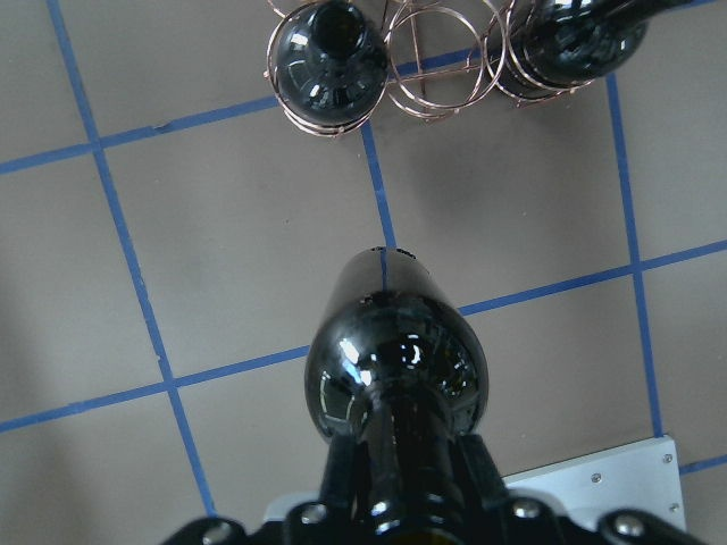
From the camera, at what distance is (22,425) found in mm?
526

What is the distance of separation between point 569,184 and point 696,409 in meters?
0.289

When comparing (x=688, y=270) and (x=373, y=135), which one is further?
(x=688, y=270)

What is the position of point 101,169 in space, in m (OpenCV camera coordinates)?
(-0.244, -0.095, 0.488)

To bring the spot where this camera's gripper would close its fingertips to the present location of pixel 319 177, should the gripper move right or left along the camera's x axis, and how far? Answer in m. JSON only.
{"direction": "left", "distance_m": 0.056}

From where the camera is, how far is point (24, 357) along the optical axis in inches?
20.23

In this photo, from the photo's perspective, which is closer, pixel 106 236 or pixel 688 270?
pixel 106 236

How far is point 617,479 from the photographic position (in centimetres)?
57.0

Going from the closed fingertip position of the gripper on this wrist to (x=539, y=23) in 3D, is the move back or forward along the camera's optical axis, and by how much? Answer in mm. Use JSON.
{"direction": "forward", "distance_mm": 189}

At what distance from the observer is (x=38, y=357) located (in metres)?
0.515

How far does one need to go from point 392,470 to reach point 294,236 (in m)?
0.398

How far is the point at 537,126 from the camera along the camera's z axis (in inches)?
19.90

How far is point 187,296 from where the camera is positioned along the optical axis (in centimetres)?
51.4

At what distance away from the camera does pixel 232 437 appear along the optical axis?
542mm

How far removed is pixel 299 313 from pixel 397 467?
1.318 ft

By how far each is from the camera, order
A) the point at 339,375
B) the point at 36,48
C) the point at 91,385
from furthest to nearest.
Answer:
the point at 91,385 > the point at 36,48 > the point at 339,375

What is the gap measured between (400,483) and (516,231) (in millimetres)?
434

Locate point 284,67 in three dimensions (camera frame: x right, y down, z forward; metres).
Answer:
(-0.050, -0.127, 0.326)

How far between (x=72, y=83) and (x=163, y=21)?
100 millimetres

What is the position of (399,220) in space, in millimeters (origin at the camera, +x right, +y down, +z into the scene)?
(32, -50, 513)

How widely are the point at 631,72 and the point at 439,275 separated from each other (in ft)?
0.872

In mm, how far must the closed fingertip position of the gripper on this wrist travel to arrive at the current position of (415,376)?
30

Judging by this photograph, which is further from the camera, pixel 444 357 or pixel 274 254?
pixel 274 254

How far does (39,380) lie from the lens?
51.9cm

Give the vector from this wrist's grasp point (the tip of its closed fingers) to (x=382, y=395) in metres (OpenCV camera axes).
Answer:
(-0.007, -0.018, 0.008)

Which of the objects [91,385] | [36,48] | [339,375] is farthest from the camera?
[91,385]

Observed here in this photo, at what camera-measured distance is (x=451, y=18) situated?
0.482 metres
